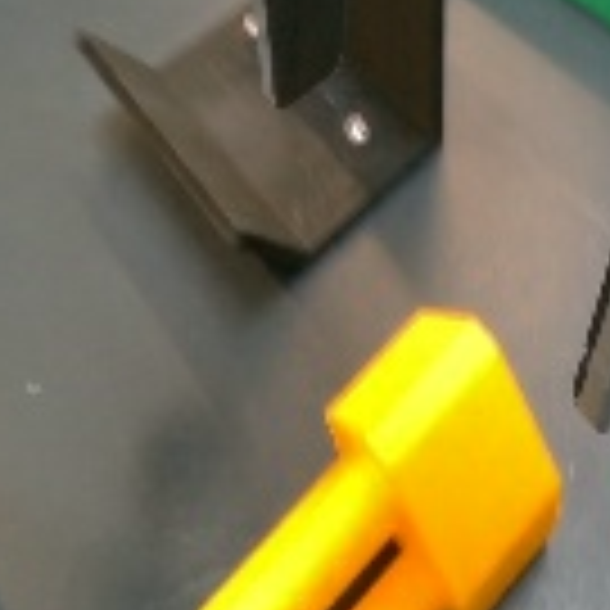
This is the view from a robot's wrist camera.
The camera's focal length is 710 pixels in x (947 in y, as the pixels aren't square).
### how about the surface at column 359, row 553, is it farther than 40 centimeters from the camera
Nope

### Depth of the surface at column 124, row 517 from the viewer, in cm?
25.1 centimeters

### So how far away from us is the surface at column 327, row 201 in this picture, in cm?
29.8 centimeters

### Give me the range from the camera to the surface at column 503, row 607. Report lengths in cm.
21.7 centimeters

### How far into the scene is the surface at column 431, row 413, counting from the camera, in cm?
18.4 centimeters

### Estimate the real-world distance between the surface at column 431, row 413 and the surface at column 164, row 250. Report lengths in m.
0.157 meters

